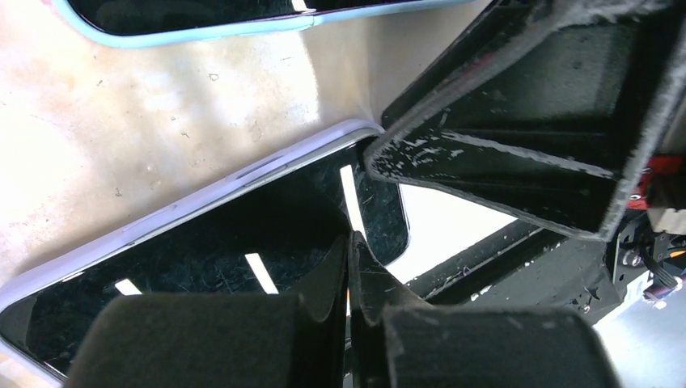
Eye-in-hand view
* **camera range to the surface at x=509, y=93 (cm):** 9.5
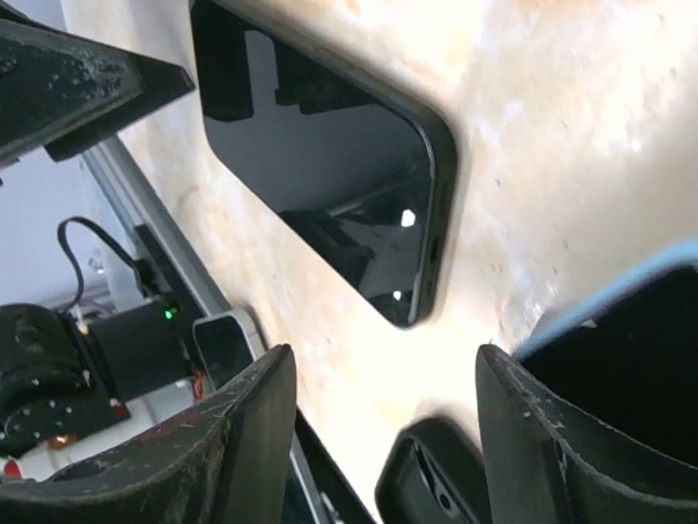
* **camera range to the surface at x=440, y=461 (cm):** 18.2
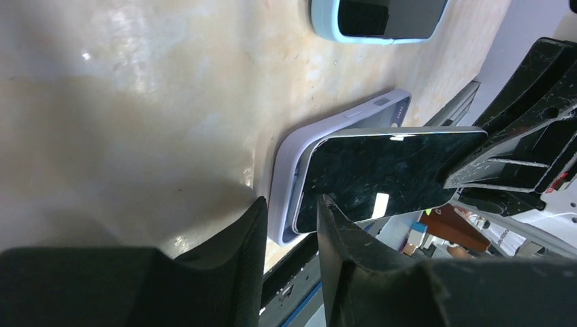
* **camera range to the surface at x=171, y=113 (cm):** 9.0
